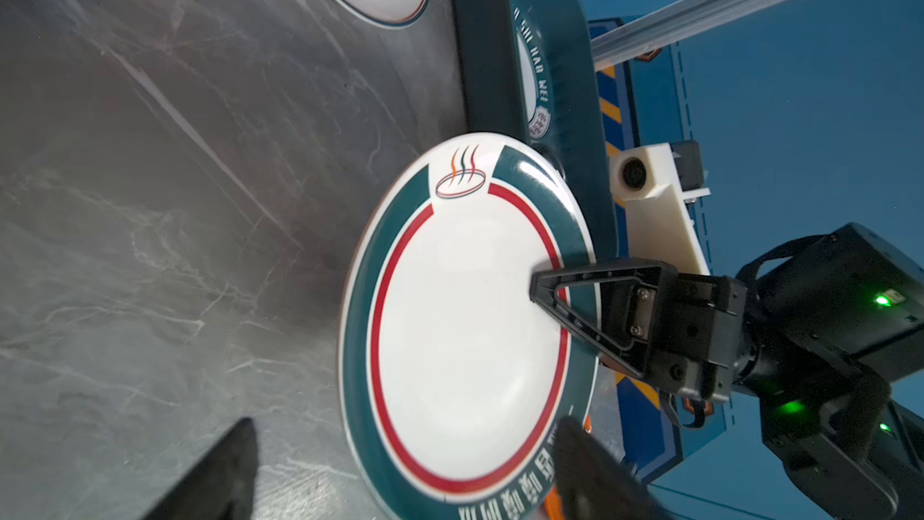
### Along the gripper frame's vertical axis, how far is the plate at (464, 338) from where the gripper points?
down 4.7 cm

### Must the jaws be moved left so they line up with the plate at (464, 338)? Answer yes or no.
no

